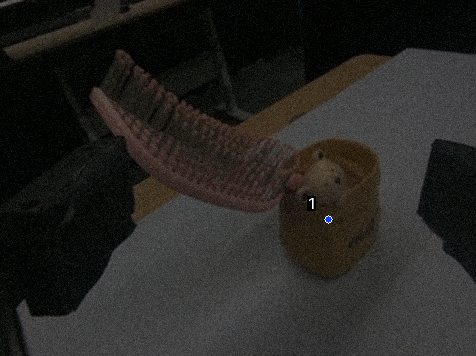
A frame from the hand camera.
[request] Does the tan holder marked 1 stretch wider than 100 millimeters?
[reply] no
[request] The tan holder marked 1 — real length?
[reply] roughly 109 millimeters
